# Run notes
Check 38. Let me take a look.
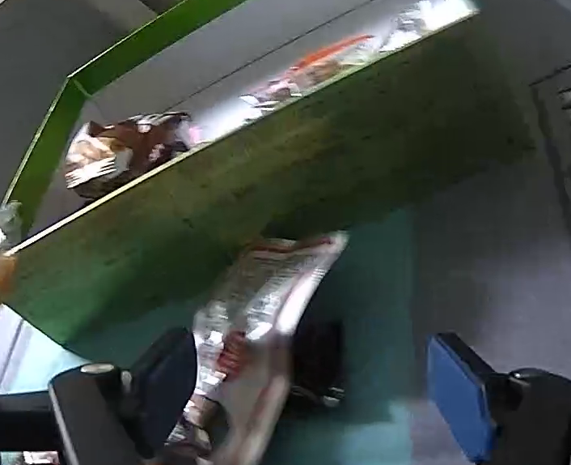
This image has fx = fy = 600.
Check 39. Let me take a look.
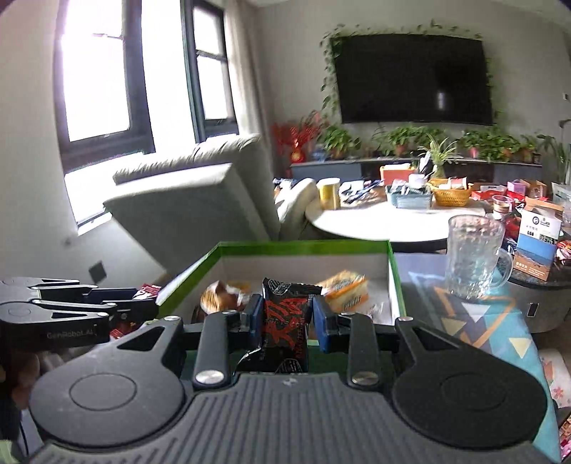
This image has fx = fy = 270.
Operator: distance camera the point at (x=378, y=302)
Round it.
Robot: 34 cm
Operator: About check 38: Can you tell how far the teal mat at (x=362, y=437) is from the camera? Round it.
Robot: 19 cm
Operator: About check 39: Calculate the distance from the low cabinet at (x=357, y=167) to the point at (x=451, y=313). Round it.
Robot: 225 cm
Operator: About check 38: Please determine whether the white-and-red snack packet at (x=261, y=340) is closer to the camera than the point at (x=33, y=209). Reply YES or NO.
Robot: YES
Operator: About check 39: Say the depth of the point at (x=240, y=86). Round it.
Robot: 216 cm
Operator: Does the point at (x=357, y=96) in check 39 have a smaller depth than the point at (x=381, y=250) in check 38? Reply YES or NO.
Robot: NO
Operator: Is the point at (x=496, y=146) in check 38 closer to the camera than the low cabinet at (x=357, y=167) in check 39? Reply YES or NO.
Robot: YES
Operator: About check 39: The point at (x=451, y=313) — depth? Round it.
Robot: 29 cm
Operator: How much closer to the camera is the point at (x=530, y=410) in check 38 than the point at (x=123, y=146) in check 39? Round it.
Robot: 115 cm
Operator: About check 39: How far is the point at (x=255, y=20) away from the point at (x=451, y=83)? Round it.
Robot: 211 cm
